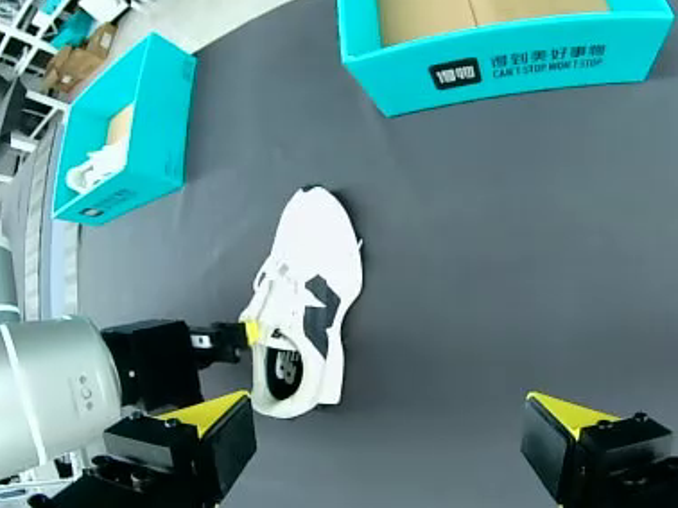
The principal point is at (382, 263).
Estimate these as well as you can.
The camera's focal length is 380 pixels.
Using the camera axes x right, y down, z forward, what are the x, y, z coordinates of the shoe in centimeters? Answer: -9.5, 2.4, 43.2
